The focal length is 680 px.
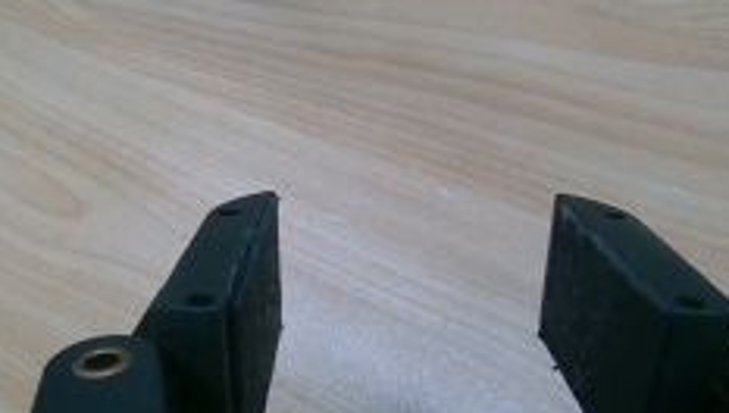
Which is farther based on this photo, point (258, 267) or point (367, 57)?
point (367, 57)

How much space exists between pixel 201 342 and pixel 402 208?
0.306 feet

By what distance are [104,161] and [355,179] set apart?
6.4 cm

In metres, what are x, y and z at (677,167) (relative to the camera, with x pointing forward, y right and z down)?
(0.167, 0.077, -0.010)

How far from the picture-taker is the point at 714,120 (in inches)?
7.00

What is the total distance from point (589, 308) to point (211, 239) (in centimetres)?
5.0

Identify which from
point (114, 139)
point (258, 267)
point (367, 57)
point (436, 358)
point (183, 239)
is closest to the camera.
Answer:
point (258, 267)

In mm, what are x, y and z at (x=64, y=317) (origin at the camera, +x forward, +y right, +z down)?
(141, -63, 23)

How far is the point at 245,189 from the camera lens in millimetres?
164

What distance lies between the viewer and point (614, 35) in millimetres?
202

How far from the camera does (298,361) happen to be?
13.4 cm

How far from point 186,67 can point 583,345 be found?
14.5cm

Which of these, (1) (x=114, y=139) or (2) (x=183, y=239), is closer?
(2) (x=183, y=239)

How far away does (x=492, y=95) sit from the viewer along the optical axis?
18.6cm

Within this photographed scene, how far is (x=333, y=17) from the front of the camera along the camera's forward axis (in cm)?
21.0

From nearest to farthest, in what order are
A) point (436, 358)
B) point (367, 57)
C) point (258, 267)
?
1. point (258, 267)
2. point (436, 358)
3. point (367, 57)

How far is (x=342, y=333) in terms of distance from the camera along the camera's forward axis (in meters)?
0.14

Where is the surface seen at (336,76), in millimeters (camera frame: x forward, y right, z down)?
(192, -8, -36)

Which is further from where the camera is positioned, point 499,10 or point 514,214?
point 499,10

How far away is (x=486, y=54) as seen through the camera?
0.20 metres

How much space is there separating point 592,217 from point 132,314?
96 millimetres

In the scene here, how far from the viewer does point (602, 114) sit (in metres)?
0.18

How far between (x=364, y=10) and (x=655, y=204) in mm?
105
